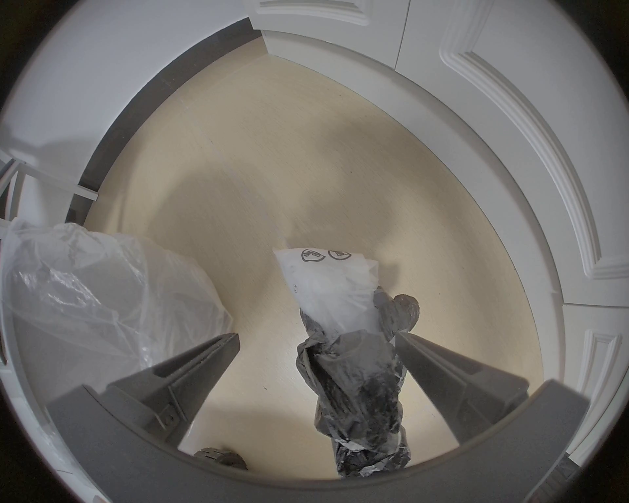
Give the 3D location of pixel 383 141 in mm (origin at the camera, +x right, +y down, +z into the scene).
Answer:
(108, -173, 223)

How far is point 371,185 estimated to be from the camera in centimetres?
21.8

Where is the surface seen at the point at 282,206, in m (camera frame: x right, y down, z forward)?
(-0.044, -0.063, 0.227)

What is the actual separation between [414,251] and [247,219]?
0.23 meters

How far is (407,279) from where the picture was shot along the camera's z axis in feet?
0.66

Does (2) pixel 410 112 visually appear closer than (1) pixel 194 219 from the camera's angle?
Yes

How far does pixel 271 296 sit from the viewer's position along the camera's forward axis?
8.48 inches

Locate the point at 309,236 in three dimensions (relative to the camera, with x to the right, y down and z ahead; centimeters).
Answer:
(-0.6, -2.1, 21.8)

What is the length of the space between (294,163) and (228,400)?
39.3 cm

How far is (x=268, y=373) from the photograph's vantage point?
20.4 centimetres

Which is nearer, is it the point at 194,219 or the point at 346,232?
the point at 346,232

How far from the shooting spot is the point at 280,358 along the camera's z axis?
20.5 cm

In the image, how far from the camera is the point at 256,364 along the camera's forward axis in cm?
20.7

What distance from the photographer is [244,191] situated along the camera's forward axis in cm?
23.6

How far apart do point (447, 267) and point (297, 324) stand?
0.711ft

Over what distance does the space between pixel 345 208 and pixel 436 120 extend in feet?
0.59

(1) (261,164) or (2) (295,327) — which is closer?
(2) (295,327)

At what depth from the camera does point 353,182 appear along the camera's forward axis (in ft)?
0.72

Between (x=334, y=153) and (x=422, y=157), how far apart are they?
0.14 meters

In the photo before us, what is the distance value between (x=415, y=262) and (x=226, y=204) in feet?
0.93

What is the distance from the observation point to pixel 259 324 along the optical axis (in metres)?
0.21
